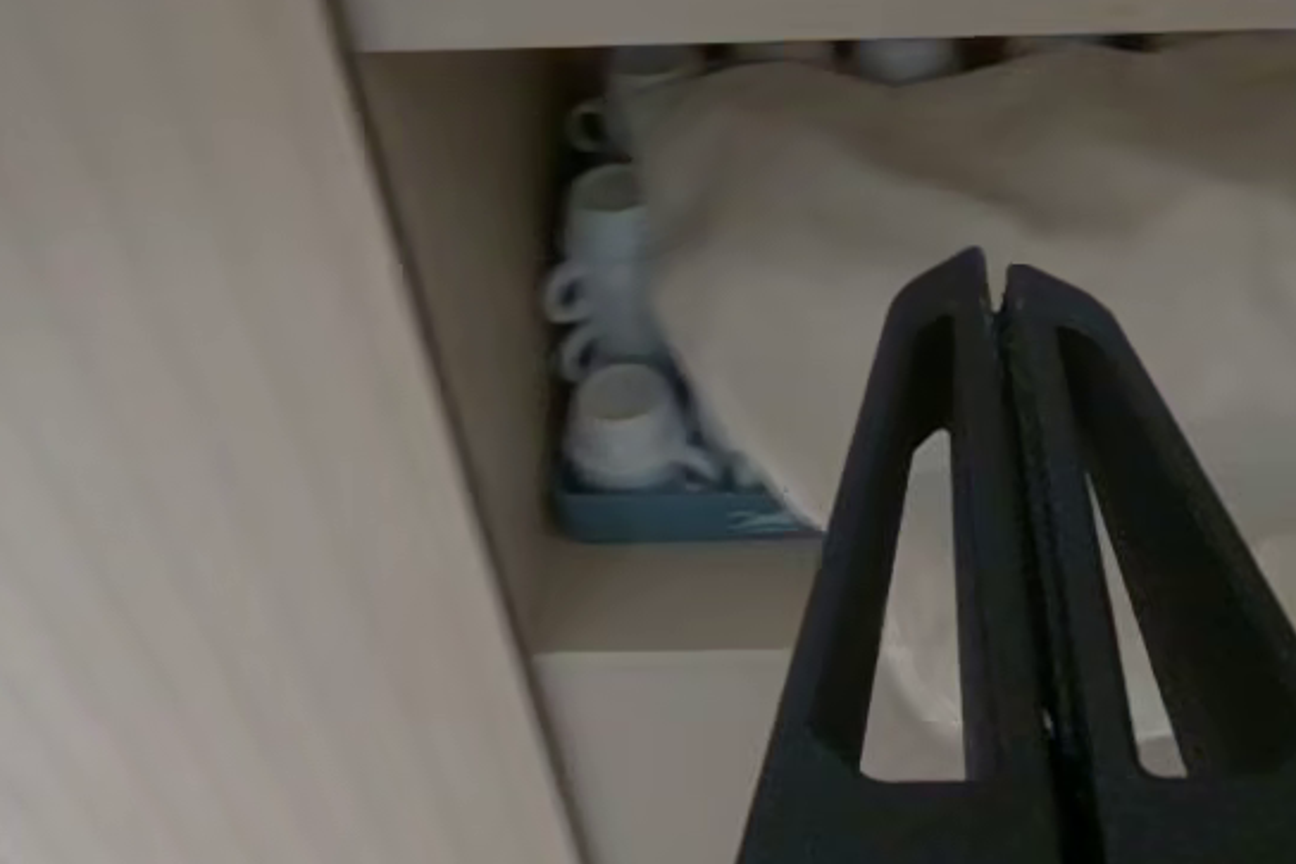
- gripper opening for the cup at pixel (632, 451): 2.9 inches
